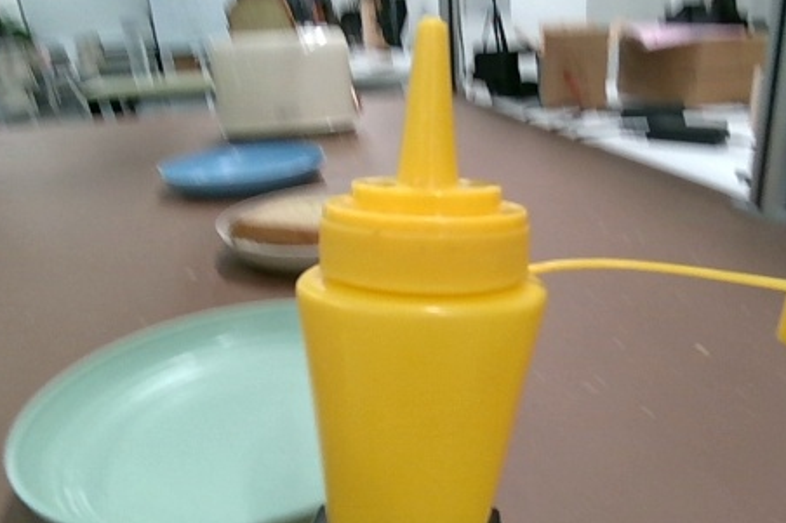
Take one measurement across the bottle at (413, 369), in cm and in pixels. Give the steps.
Physical size ≈ 3.5 cm
Edges: (311, 378), (530, 359)
Size in the image = √((530 - 311)² + (378 - 359)²) = 220 px
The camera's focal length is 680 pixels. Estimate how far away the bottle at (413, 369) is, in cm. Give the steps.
Distance = focal length × physical size / size in the image = 680 × 3.5 / 220 = 10.8 cm
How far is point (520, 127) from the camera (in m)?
1.138
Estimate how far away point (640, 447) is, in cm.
30.0
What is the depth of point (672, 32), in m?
1.253
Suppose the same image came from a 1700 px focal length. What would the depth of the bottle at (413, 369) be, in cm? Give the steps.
Distance = focal length × physical size / size in the image = 1700 × 3.5 / 220 = 27.0 cm
